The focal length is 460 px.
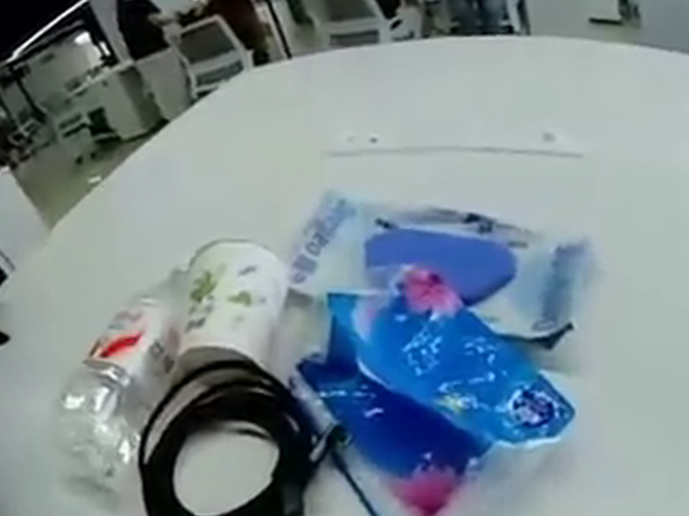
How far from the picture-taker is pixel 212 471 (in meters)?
0.229

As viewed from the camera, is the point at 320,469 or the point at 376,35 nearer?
the point at 320,469

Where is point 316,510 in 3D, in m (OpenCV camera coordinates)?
(-0.012, 0.123, 0.199)

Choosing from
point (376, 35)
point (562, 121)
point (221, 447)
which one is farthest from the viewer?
point (376, 35)

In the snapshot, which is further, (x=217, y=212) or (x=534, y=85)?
(x=534, y=85)

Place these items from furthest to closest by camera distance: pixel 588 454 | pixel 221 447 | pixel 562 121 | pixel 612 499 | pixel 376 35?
pixel 376 35 > pixel 562 121 > pixel 221 447 > pixel 588 454 > pixel 612 499

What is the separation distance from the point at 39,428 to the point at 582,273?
413mm

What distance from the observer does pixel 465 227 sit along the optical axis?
1.133 feet

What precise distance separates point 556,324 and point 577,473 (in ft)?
0.261

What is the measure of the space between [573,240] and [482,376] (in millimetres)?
137

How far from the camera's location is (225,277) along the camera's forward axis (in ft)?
0.888

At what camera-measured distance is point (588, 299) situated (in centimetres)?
27.0

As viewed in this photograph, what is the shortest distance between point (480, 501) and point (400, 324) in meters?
0.106

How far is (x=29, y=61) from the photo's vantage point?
449.3cm

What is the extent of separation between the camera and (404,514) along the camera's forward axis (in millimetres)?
183

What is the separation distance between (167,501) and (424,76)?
69.8 cm

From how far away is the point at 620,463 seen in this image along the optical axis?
181 mm

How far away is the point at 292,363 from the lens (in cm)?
28.3

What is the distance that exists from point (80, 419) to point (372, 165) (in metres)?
0.365

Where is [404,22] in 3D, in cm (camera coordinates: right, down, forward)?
(40.2, -147.2, 253.7)

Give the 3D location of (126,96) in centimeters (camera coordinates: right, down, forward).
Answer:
(-192.3, -162.0, 373.3)

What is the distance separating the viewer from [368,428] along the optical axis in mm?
220

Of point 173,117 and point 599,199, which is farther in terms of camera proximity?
point 173,117
